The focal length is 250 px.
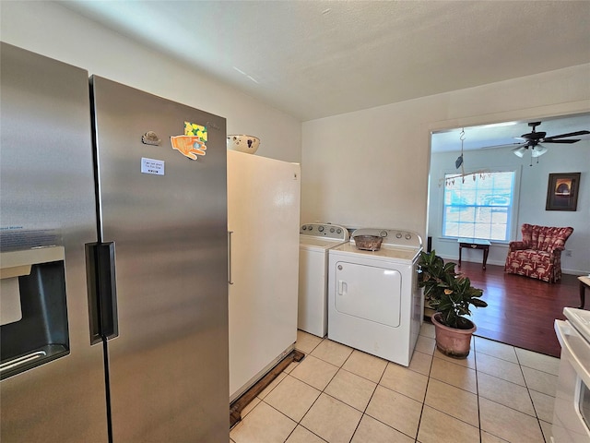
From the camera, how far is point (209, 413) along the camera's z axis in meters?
1.23

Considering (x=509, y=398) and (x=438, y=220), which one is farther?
(x=438, y=220)

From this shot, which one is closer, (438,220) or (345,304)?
(345,304)

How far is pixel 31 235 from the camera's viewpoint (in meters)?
0.67

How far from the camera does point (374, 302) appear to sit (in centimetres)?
218

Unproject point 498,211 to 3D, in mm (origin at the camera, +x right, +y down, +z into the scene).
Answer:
(4499, -214, 5492)

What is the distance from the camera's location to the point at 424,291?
2.39m

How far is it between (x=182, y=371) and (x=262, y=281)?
0.78m

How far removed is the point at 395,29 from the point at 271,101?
144 centimetres

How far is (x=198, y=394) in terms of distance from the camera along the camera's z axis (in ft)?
3.84

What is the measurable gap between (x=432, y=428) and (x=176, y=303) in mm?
1717

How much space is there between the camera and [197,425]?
3.83 feet

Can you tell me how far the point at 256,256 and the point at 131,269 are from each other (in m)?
0.89

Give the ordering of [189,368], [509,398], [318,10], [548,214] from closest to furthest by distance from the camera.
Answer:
[189,368] < [318,10] < [509,398] < [548,214]

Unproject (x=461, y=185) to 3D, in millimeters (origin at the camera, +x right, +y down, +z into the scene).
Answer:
(3885, -829, 5793)

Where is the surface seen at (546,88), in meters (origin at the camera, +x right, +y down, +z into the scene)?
(2.04, -1.08, 2.01)

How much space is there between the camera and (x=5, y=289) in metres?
0.67

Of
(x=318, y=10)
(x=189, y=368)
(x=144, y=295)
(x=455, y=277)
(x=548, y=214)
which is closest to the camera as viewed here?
(x=144, y=295)

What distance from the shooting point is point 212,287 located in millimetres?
1208

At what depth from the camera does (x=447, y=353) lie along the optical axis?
2.23 m

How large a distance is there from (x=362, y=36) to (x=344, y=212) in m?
1.87

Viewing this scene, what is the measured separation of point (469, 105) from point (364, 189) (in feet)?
4.05
